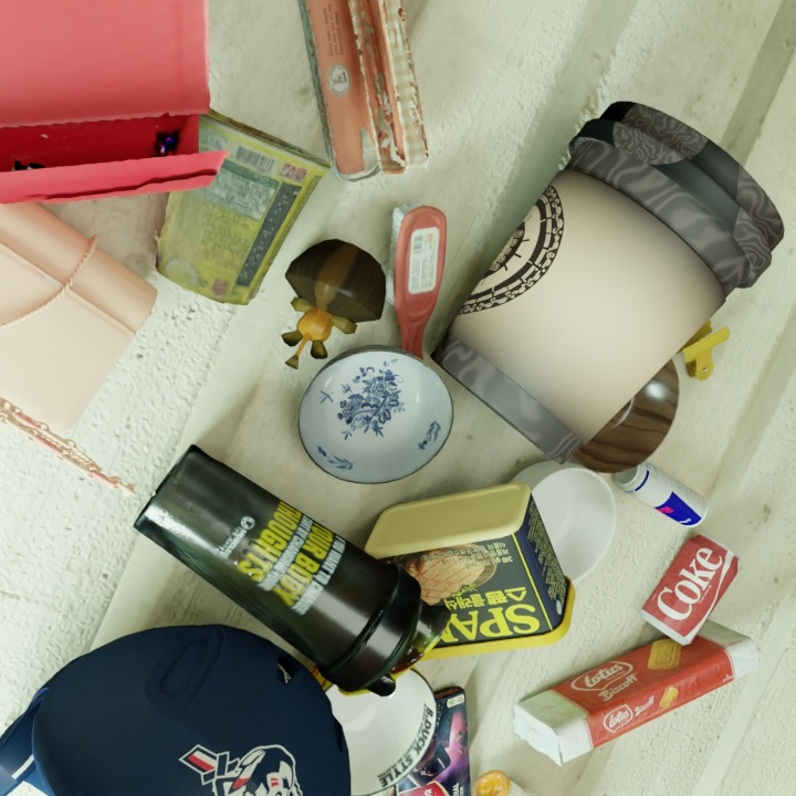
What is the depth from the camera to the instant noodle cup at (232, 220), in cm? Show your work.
Edge pixels: (270, 135), (203, 296)
Real span parallel to the image plane ≈ 11.4 cm
Span in the image = sqrt((270 - 203)^2 + (296 - 135)^2) = 174 px
Focal length ≈ 1010 px
Depth = focal length * real span / span in the image = 1010 * 11.4 / 174 = 66.2 cm
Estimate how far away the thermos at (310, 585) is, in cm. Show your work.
Edge pixels: (170, 471), (414, 663)
Real span parallel to the image plane ≈ 22.0 cm
Span in the image = sqrt((414 - 170)^2 + (663 - 471)^2) = 310 px
Depth = focal length * real span / span in the image = 1010 * 22.0 / 310 = 71.7 cm
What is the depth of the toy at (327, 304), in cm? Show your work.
Edge pixels: (324, 240), (324, 359)
Real span parallel to the image plane ≈ 8.5 cm
Span in the image = 359 - 240 = 119 px
Depth = focal length * real span / span in the image = 1010 * 8.5 / 119 = 72.1 cm
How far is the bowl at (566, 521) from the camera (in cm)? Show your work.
Edge pixels: (532, 464), (592, 571)
Real span parallel to the image plane ≈ 10.3 cm
Span in the image = sqrt((592 - 532)^2 + (571 - 464)^2) = 123 px
Depth = focal length * real span / span in the image = 1010 * 10.3 / 123 = 84.6 cm
